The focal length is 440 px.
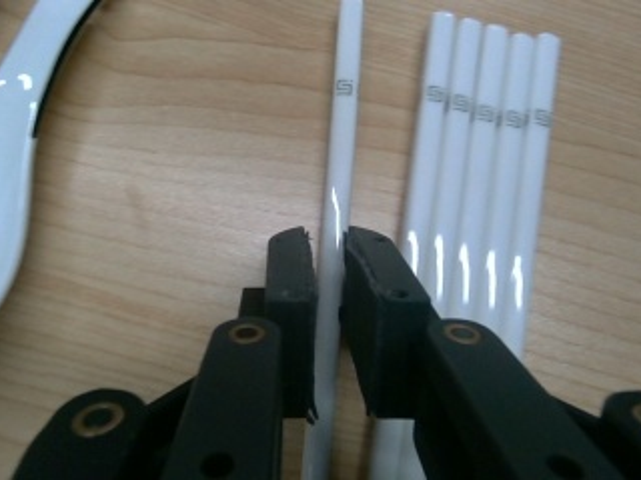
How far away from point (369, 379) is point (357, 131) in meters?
0.076

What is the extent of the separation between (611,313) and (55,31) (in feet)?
0.552

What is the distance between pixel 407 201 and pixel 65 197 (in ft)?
0.304

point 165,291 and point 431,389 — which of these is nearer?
point 431,389

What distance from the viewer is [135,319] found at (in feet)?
0.348

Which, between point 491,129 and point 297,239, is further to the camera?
point 491,129

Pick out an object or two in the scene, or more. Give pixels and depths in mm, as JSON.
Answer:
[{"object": "wooden bench", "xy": [185, 151], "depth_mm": 119}, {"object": "single slim white glossy chopstick", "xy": [341, 131], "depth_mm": 124}]

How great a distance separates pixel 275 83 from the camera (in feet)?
0.422

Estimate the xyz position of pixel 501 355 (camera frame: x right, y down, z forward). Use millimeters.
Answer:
(27, 17, 67)

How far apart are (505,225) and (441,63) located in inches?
1.99

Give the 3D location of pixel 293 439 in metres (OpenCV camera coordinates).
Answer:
(-0.006, 0.045, 0.098)

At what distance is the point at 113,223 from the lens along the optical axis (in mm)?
112

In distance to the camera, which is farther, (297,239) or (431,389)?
(297,239)

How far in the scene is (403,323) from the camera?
7.4 cm

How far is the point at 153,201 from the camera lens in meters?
0.115

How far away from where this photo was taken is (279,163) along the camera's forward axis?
12.2 centimetres

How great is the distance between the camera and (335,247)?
10.0 cm

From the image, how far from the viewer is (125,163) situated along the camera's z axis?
0.116 m
